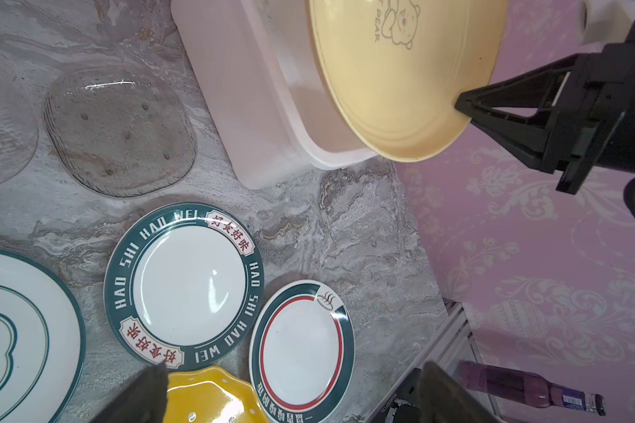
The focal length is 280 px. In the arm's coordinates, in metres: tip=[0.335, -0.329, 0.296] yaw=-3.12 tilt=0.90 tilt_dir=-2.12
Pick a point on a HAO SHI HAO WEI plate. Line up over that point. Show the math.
HAO SHI HAO WEI plate: pixel (185, 267)
Where the gripper would land: (153, 320)
Gap right in the image ≈ 0.029 m
Gap up in the image ≈ 0.056 m
Image right, in the arm's axes = (cos(yaw), sin(yaw)) = (cos(-3.12), sin(-3.12)) = (-1.000, -0.022)
Image up, in the arm's axes = (-sin(yaw), cos(yaw)) = (0.022, -1.000)
Move = gap right * image right + gap up * image up = 0.029 * (-1.000, -0.022) + 0.056 * (0.022, -1.000) = (-0.028, -0.057) m
New position = tip + move = (0.335, -0.329) + (-0.028, -0.057) = (0.307, -0.386) m
Distance to move = sqrt((-0.028)^2 + (-0.057)^2) = 0.064 m
Lined up before the move (within 0.02 m)? 0.064 >= 0.02, so no
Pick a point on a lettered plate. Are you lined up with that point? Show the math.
Lettered plate: pixel (303, 344)
Where the gripper would land: (153, 320)
Gap right in the image ≈ 0.206 m
Gap up in the image ≈ -0.041 m
Image right, in the arm's axes = (cos(yaw), sin(yaw)) = (cos(-3.12), sin(-3.12)) = (-1.000, -0.022)
Image up, in the arm's axes = (-sin(yaw), cos(yaw)) = (0.022, -1.000)
Move = gap right * image right + gap up * image up = 0.206 * (-1.000, -0.022) + (-0.041) * (0.022, -1.000) = (-0.207, 0.036) m
New position = tip + move = (0.335, -0.329) + (-0.207, 0.036) = (0.128, -0.293) m
Distance to move = sqrt((-0.207)^2 + 0.036^2) = 0.210 m
Lined up (within 0.02 m)? 0.210 >= 0.02, so no
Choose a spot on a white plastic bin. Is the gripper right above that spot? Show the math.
White plastic bin: pixel (280, 135)
Where the gripper would land: (153, 320)
Gap right in the image ≈ 0.072 m
Gap up in the image ≈ 0.165 m
Image right, in the arm's axes = (cos(yaw), sin(yaw)) = (cos(-3.12), sin(-3.12)) = (-1.000, -0.022)
Image up, in the arm's axes = (-sin(yaw), cos(yaw)) = (0.022, -1.000)
Move = gap right * image right + gap up * image up = 0.072 * (-1.000, -0.022) + 0.165 * (0.022, -1.000) = (-0.068, -0.167) m
New position = tip + move = (0.335, -0.329) + (-0.068, -0.167) = (0.267, -0.496) m
Distance to move = sqrt((-0.068)^2 + (-0.167)^2) = 0.180 m
Lined up (within 0.02 m)? 0.180 >= 0.02, so no
